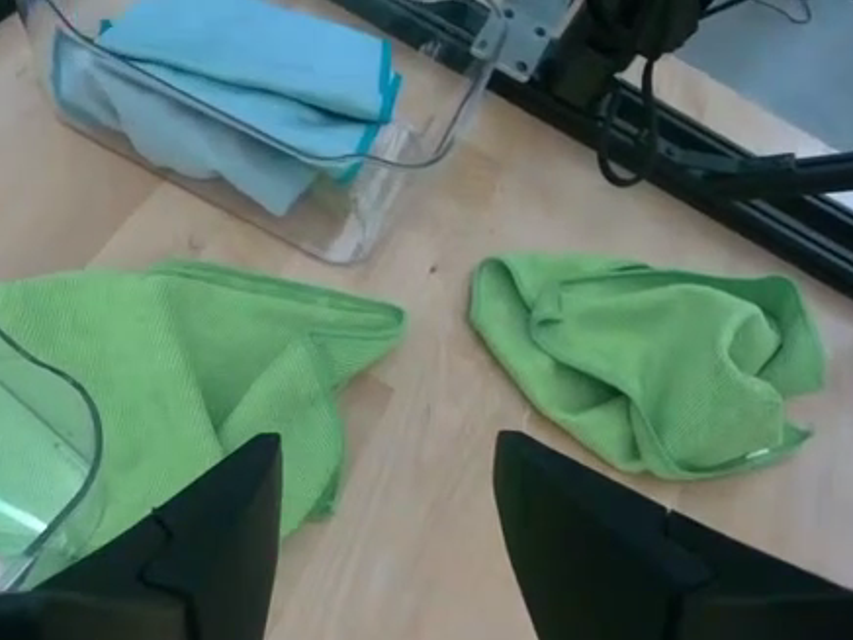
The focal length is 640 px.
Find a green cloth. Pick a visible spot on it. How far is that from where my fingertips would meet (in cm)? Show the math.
Where the fingertips would meet: pixel (392, 465), depth ≈ 11.0 cm
Green cloth: pixel (662, 357), depth ≈ 37.9 cm
Ahead = object depth − fingertip depth = 37.9 − 11.0 = 26.9 cm
Right of the fingertips ≈ 18.8 cm
Down from the fingertips ≈ -1.7 cm
Total distance = √(ahead² + right² + down²) = √(26.9² + 18.8² + (-1.7)²) = 32.9 cm
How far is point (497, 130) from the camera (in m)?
0.499
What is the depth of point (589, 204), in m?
0.487
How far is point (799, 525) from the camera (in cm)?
40.2
